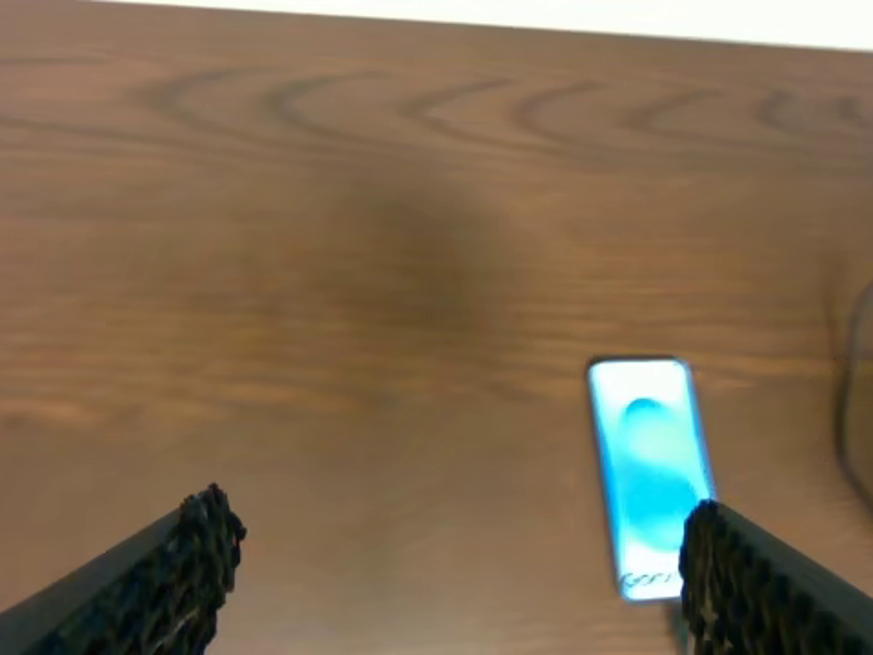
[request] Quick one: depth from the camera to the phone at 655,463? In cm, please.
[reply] 40.0
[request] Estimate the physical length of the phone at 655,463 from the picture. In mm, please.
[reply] 159
